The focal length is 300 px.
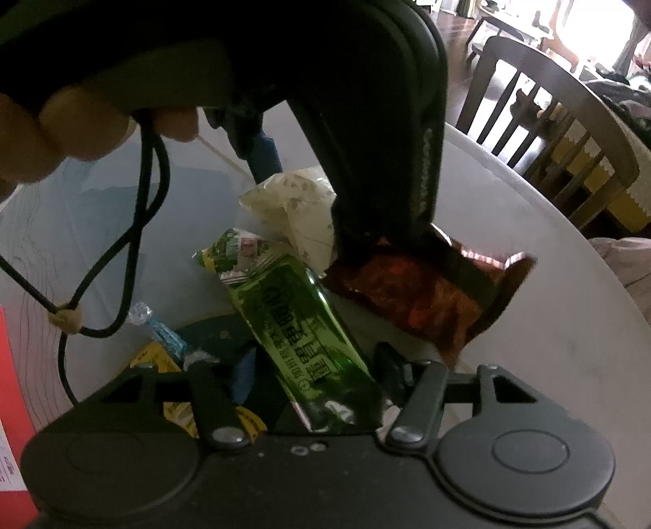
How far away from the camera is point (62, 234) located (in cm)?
21.1

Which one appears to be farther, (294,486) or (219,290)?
(219,290)

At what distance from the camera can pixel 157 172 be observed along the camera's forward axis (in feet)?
0.776

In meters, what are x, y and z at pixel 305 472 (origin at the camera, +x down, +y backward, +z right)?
(0.036, -0.047, -0.003)

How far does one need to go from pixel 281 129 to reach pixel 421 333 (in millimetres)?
214

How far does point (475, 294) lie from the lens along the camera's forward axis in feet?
0.483

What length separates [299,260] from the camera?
6.81 inches

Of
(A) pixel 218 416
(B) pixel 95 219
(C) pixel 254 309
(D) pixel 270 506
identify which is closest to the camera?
(D) pixel 270 506

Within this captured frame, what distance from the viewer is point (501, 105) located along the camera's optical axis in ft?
1.875

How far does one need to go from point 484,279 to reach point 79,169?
0.390 meters

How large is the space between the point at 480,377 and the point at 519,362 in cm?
13.8

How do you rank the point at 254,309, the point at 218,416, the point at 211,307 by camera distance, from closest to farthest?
the point at 218,416, the point at 254,309, the point at 211,307

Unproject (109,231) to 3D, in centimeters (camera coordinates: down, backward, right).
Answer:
(-3.9, -21.2, -17.9)

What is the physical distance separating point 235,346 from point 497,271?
0.157 m

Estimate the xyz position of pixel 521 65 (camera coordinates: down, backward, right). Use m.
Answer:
(-0.479, -0.446, 0.454)

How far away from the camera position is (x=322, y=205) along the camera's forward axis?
0.553 feet

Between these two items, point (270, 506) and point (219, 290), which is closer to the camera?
point (270, 506)

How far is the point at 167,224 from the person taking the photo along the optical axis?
0.214 metres

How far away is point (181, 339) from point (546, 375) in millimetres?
257

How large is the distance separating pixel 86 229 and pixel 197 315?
0.492 ft

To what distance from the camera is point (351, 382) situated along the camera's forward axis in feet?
0.441

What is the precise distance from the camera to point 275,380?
167 millimetres

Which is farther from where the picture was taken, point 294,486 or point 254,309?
point 254,309
